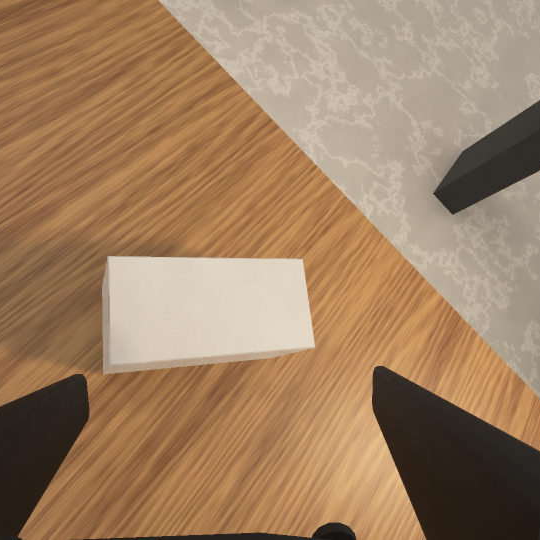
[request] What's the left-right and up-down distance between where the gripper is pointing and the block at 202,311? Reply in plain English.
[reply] Centering the claw on the block at 202,311 means moving it 16 mm left and 12 mm up.
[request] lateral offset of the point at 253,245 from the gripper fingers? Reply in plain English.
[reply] The TCP must translate sideways to align with the point at 253,245, by 4 mm right.
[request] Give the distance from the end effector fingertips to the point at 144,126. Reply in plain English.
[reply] From the fingertips, the distance to the point at 144,126 comes to 181 mm.
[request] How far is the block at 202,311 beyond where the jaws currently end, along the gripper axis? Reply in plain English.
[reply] The along-axis distance from the fingertips to the block at 202,311 works out to 51 mm.
